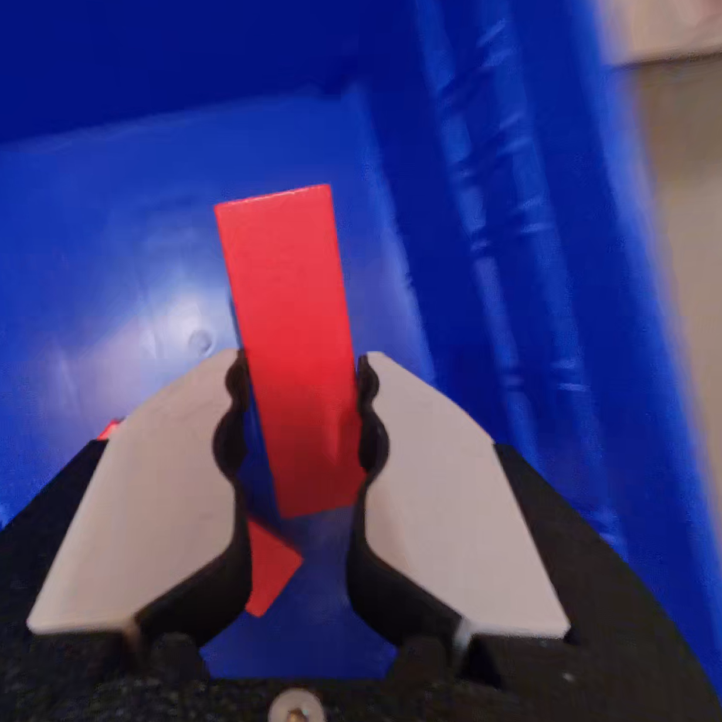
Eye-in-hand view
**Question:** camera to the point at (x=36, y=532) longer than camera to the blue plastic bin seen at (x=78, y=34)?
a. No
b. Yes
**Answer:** a.

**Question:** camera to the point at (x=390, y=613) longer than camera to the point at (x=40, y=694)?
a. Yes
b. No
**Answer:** a.

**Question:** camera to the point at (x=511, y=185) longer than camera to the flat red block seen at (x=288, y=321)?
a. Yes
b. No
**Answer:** a.

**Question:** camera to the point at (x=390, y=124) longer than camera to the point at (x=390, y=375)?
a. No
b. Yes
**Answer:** b.

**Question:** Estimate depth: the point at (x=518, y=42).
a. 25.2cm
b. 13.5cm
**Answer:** b.

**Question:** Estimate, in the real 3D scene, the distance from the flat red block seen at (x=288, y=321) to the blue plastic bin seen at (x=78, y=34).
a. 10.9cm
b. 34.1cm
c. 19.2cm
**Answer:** a.

